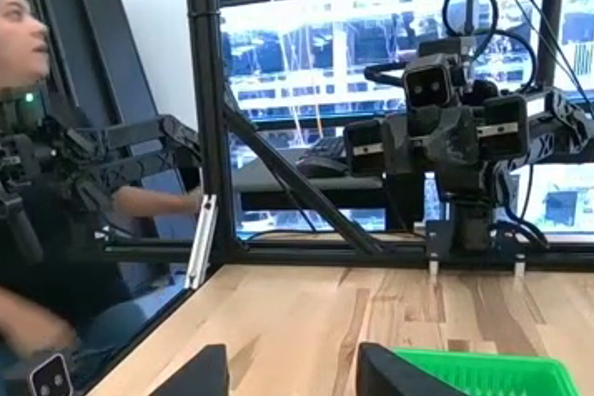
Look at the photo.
Prompt: How much should the claw move across and up or down to aim at the green basket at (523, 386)? A rough figure will do. Spell it out.
Response: right: nineteen centimetres and down: fifteen centimetres

Prompt: Would moving the gripper 50 centimetres in its pointing direction leave it still before the green basket? Answer yes or no.
Response: no

